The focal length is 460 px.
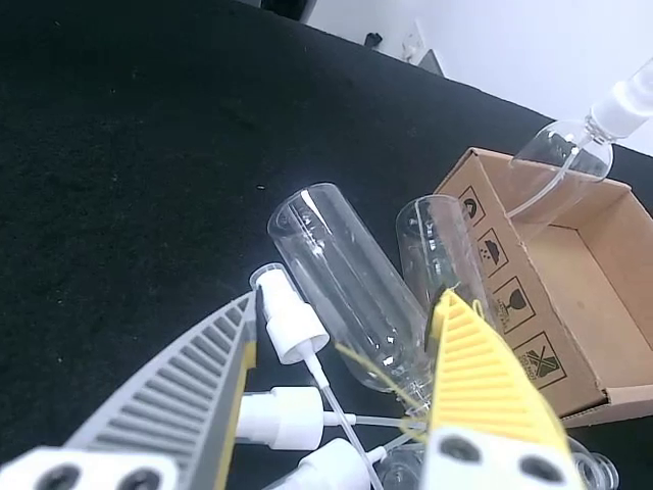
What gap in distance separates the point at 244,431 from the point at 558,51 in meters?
1.119

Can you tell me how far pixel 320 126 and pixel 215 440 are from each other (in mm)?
249

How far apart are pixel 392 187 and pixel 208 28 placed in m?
0.171

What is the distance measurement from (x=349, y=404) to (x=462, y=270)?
3.39 inches

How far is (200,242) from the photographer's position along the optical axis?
21.8 cm

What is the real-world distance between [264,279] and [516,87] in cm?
110.9

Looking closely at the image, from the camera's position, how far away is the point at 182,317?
0.193 meters

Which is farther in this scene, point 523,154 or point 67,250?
point 523,154

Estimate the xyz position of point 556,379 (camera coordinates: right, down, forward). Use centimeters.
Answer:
(11.4, 6.7, 21.9)

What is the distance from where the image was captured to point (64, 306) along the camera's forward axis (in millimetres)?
177

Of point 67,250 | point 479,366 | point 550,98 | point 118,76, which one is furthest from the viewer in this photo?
point 550,98

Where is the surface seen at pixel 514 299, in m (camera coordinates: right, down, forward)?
(0.107, 0.033, 0.250)

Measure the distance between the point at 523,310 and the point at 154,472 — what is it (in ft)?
0.711

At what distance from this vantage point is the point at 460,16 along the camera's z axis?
1.374 m

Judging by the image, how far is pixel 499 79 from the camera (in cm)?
118.1

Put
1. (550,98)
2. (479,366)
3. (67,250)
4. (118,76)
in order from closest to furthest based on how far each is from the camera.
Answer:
(479,366) → (67,250) → (118,76) → (550,98)

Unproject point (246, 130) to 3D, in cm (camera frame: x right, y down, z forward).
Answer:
(-4.1, -6.4, 27.9)

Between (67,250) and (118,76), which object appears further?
(118,76)

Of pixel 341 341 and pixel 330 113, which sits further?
pixel 330 113

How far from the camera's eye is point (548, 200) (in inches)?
10.65

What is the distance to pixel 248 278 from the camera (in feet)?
0.713

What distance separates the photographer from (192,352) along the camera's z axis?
10.5cm

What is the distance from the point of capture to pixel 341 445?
0.173 meters
